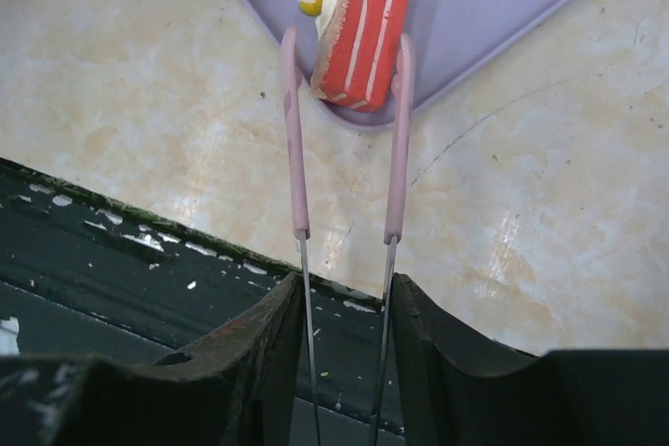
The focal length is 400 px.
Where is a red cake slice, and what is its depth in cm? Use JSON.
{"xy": [359, 39], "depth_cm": 19.7}
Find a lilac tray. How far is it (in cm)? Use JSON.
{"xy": [460, 32], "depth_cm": 21.6}
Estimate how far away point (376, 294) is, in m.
0.227
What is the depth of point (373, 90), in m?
0.201
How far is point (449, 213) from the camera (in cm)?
22.2
